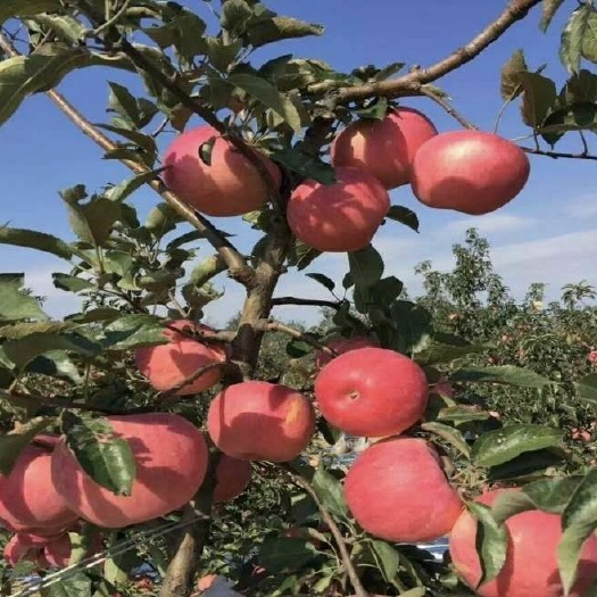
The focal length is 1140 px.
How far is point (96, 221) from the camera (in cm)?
79.2
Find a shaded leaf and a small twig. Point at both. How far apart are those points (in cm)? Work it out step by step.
Shaded leaf: pixel (500, 376), depth ~ 79.0 cm
Small twig: pixel (192, 379), depth ~ 74.5 cm
Offset across the image ~ 21.0 cm
Depth offset = 79.0 - 74.5 = 4.5 cm
Straight-line distance = sqrt(offset across the image**2 + depth offset**2) = sqrt(21.0**2 + 4.5**2) = 21.5 cm
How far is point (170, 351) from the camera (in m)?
0.82
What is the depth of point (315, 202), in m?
0.76
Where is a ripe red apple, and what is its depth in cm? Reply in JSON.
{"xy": [155, 471], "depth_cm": 70.0}
